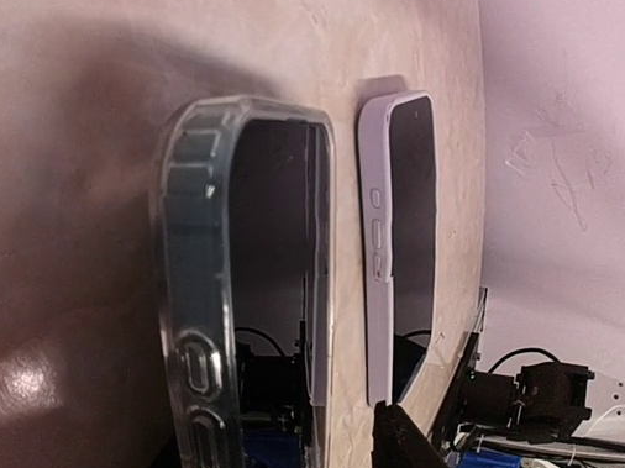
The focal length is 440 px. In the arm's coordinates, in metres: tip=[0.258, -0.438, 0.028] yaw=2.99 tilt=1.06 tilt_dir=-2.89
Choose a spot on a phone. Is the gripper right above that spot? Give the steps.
Phone: pixel (397, 164)
Where the gripper would land: (228, 402)
Offset right in the picture ≈ 0.088 m
Offset up in the picture ≈ 0.059 m
Picture right, in the arm's axes = (cos(yaw), sin(yaw)) = (cos(2.99), sin(2.99)) = (-0.989, 0.151)
Picture up, in the arm's axes = (-sin(yaw), cos(yaw)) = (-0.151, -0.989)
Move = offset right * picture right + offset up * picture up = 0.088 * (-0.989, 0.151) + 0.059 * (-0.151, -0.989) = (-0.096, -0.045) m
Target = tip + move = (0.258, -0.438) + (-0.096, -0.045) = (0.162, -0.483) m
Length of the move = sqrt((-0.096)^2 + (-0.045)^2) = 0.106 m
Lined up (within 0.02 m)? 0.106 >= 0.02, so no
